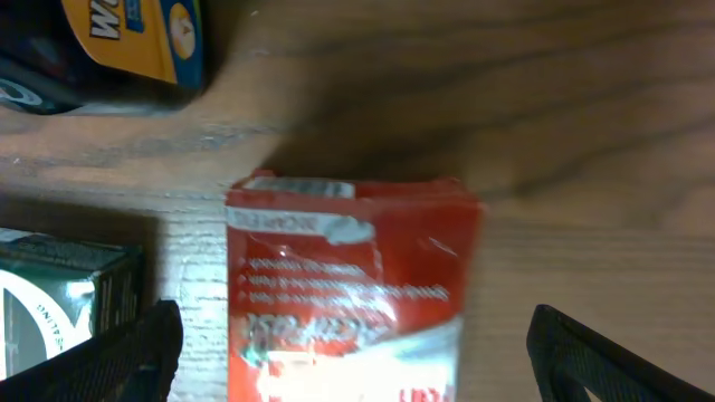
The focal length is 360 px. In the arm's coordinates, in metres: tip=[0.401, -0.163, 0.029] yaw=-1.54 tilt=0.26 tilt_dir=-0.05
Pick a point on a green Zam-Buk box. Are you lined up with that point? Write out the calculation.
Green Zam-Buk box: at (70, 280)
Spot straight below the gripper: (353, 322)
Offset right in the picture ≈ -0.087 m
Offset up in the picture ≈ 0.006 m
Picture right, in the arm's axes = (cos(yaw), sin(yaw)) = (cos(-1.54), sin(-1.54)) = (0.031, -1.000)
Picture up, in the arm's axes = (-sin(yaw), cos(yaw)) = (1.000, 0.031)
Move = offset right * picture right + offset up * picture up = -0.087 * (0.031, -1.000) + 0.006 * (1.000, 0.031) = (0.003, 0.087) m
Goal = tip + move = (0.401, -0.163) + (0.003, 0.087) = (0.404, -0.076) m
Length of the move = sqrt(0.003^2 + 0.087^2) = 0.087 m
Lined up (within 0.02 m)? 0.087 >= 0.02, so no
